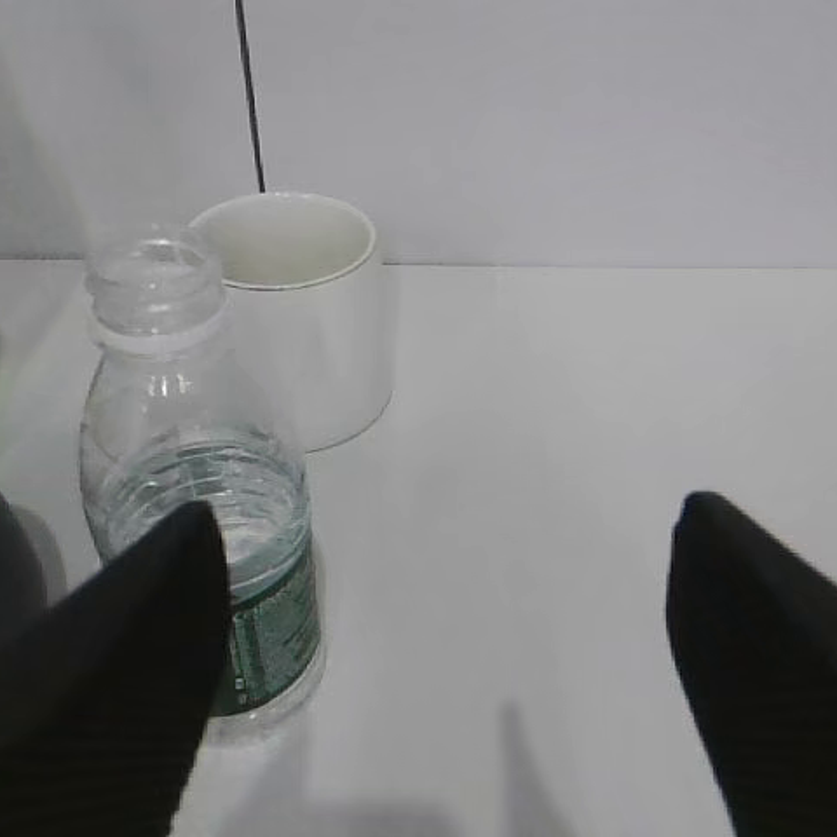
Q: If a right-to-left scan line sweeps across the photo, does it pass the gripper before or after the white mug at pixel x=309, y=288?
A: before
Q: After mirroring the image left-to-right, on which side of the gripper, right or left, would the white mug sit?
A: right
